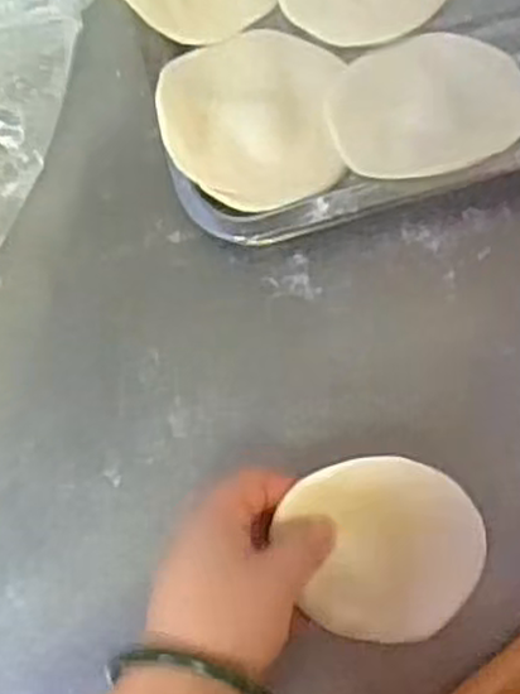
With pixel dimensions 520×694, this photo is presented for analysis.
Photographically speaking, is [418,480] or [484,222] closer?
[418,480]

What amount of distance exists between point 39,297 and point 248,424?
0.424 ft

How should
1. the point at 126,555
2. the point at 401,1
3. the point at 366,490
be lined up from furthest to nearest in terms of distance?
the point at 401,1, the point at 126,555, the point at 366,490

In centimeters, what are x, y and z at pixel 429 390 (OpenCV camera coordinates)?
(8.3, 2.2, 43.7)

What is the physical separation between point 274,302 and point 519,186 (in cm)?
13.4

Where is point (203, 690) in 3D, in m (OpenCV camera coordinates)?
(-0.020, 0.123, 0.306)

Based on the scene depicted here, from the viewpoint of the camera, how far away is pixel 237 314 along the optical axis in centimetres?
45.5

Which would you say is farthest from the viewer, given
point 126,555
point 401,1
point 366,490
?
point 401,1

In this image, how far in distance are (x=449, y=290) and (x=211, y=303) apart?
0.119 m

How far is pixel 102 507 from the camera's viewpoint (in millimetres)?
436

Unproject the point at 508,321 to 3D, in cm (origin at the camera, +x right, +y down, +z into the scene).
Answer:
(12.1, -1.2, 43.8)

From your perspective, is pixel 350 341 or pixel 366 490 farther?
pixel 350 341

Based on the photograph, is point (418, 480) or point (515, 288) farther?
point (515, 288)

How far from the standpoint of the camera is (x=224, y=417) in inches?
17.43

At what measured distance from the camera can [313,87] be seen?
1.501 feet

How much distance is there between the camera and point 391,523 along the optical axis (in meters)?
0.391

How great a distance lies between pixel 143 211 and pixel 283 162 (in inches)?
3.06

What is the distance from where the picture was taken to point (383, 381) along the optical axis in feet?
1.447

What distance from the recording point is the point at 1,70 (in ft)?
1.489

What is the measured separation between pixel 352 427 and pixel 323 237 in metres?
0.096

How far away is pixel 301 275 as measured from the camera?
1.498 ft

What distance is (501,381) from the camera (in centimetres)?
43.2

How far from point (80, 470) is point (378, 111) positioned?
8.94 inches
